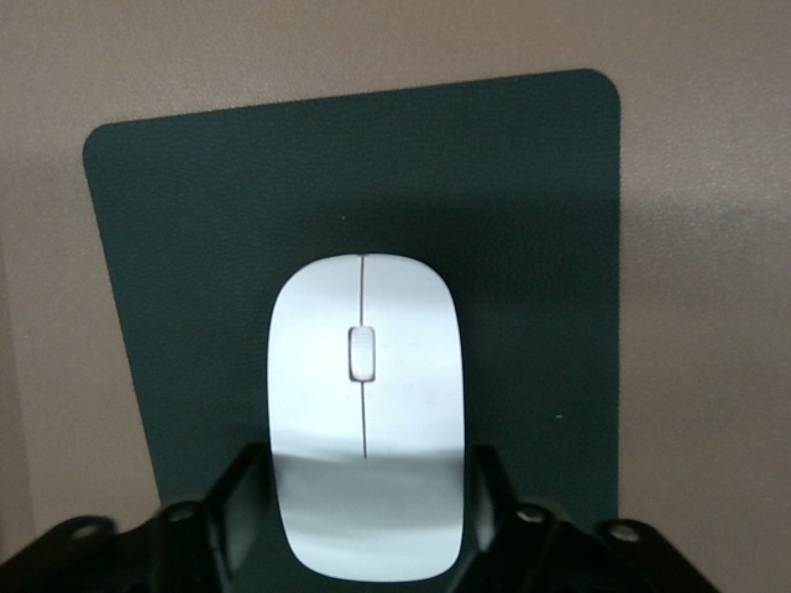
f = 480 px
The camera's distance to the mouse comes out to 134 mm.
